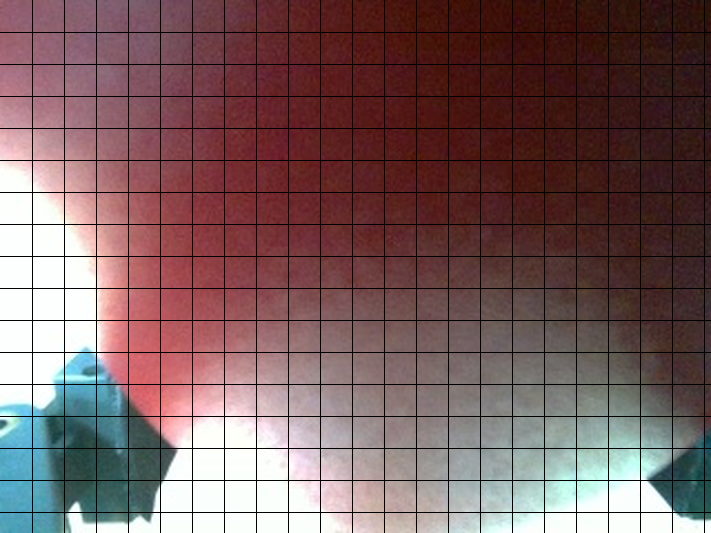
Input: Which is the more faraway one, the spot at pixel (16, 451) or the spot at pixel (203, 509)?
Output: I'd go with the spot at pixel (203, 509).
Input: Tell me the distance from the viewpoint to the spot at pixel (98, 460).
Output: 2.8 inches or so.
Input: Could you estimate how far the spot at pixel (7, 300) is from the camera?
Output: It's roughly 9.4 inches from the lens.
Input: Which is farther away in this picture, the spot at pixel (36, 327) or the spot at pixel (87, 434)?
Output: The spot at pixel (36, 327).
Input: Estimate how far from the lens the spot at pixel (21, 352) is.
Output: 8.5 inches or so.
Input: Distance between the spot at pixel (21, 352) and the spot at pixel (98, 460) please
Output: Around 7.3 inches.
